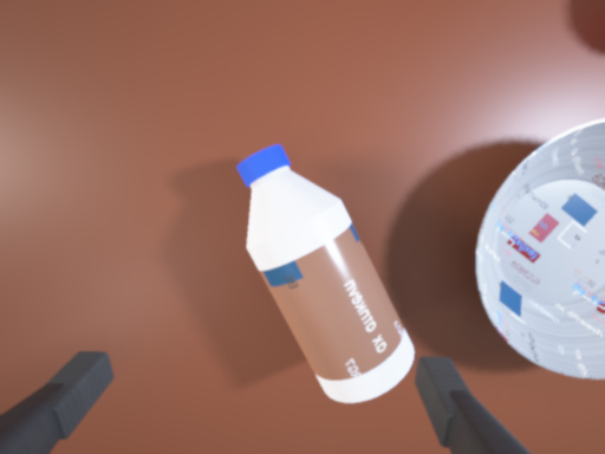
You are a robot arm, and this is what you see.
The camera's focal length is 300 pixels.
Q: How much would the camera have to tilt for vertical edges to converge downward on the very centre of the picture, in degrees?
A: 8
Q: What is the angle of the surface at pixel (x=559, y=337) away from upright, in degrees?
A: 44
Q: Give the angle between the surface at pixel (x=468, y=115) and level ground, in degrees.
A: 0
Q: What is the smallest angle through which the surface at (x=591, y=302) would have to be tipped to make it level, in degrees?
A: 40
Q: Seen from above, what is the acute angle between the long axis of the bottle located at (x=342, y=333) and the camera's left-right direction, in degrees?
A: 63
